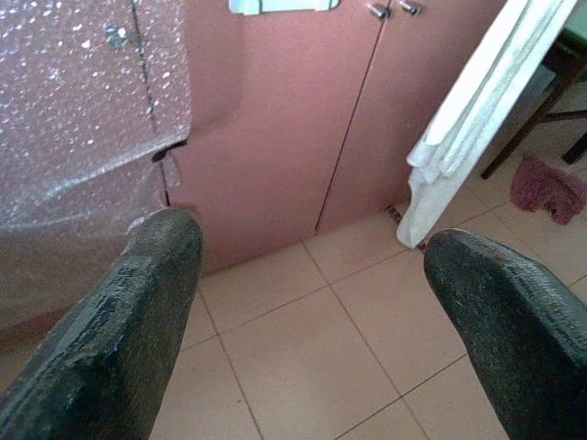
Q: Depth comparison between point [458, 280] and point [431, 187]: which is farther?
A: Point [431, 187]
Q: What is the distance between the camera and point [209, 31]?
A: 0.421 metres
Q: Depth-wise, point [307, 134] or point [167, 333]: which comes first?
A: Point [167, 333]
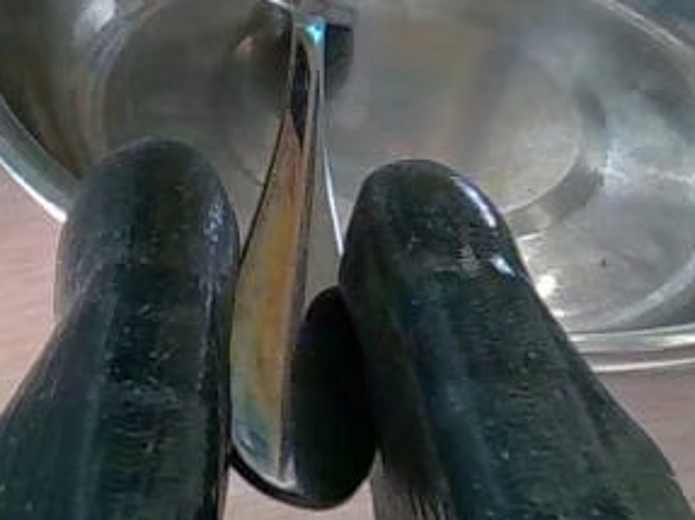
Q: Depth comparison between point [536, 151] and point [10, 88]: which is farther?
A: Point [536, 151]
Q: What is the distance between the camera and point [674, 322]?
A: 0.171 metres
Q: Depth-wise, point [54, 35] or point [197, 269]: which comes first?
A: Point [197, 269]
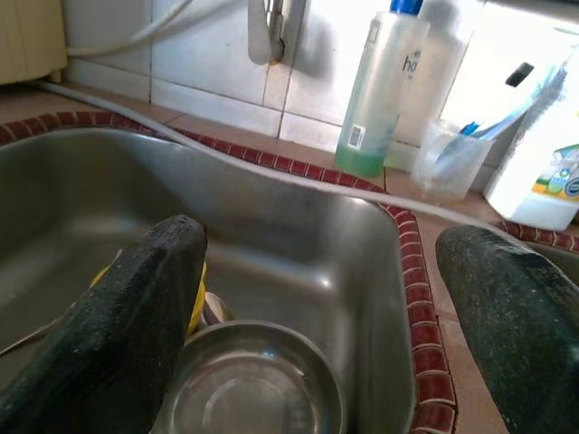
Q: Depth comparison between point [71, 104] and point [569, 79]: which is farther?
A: Point [71, 104]
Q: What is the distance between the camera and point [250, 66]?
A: 0.464 metres
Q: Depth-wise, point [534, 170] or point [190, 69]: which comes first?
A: Point [534, 170]
